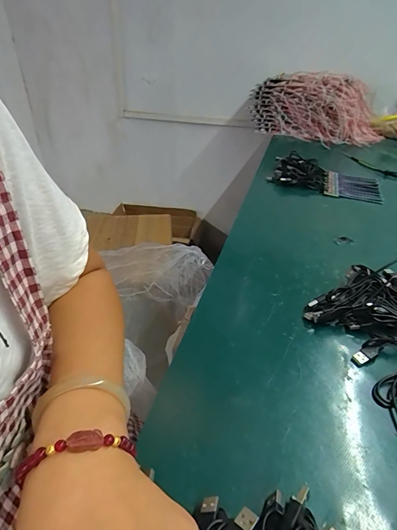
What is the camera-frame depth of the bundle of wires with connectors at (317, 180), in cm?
79.5
